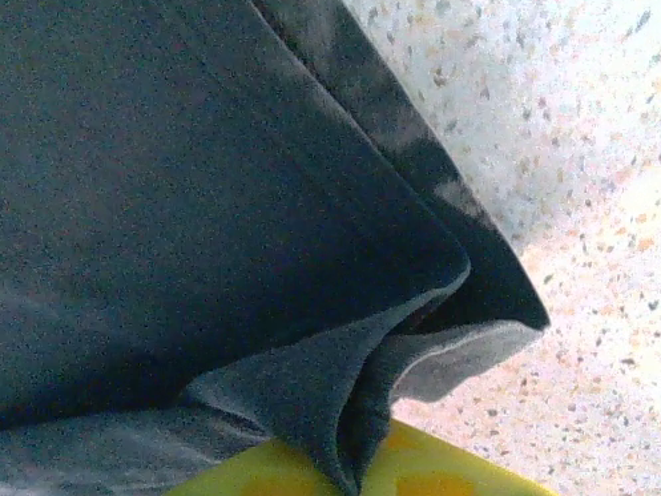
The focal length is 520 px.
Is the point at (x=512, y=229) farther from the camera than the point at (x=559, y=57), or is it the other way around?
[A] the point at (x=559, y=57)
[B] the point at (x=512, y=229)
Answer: [B]
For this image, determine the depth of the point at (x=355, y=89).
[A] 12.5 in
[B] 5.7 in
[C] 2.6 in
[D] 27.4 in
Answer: [B]
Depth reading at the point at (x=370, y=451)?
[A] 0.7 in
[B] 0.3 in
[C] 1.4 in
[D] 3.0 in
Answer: [D]
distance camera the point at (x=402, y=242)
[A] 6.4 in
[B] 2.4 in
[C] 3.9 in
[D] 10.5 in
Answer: [A]
